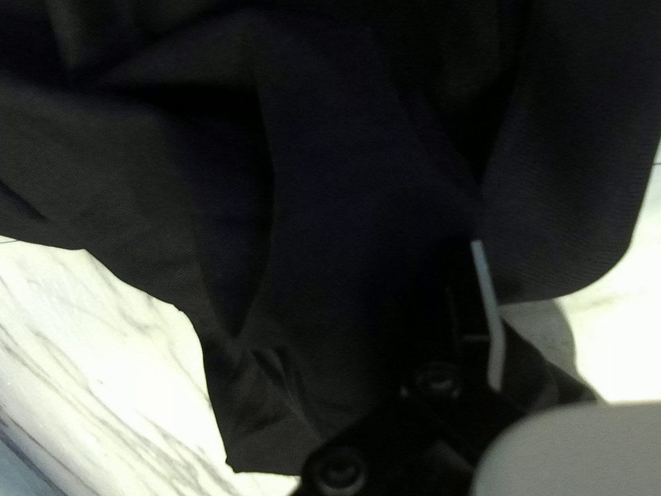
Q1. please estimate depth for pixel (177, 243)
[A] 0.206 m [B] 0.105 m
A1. A

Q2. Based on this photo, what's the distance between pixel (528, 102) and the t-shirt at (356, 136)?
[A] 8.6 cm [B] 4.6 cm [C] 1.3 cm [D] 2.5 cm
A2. B

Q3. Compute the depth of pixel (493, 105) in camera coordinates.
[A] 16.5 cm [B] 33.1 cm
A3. A

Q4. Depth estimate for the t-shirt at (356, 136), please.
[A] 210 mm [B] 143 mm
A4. B

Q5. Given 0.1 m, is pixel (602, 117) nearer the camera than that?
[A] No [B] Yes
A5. A

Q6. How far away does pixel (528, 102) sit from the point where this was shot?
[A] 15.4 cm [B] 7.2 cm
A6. A

